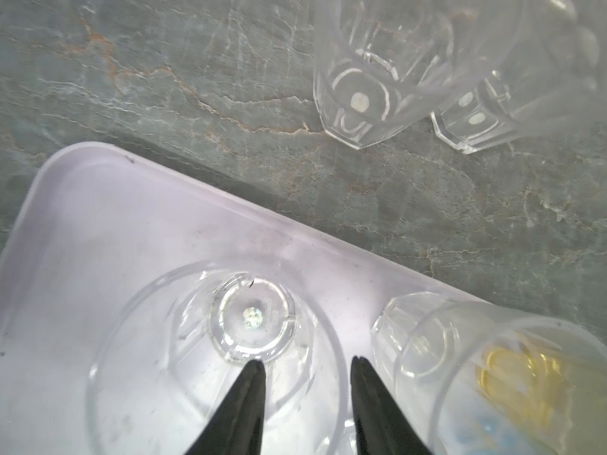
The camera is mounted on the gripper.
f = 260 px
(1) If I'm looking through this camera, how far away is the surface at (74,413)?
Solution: Around 164 millimetres.
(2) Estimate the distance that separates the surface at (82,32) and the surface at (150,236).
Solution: Around 138 millimetres, point to point.
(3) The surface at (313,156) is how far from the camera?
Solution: The depth is 182 millimetres.
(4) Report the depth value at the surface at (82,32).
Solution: Looks like 173 millimetres.
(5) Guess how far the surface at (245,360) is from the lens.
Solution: Estimated at 171 millimetres.
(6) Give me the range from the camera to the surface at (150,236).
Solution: Around 169 millimetres.
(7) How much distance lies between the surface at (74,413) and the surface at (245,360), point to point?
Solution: Around 110 millimetres, point to point.
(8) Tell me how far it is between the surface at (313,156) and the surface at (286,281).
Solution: 84 millimetres
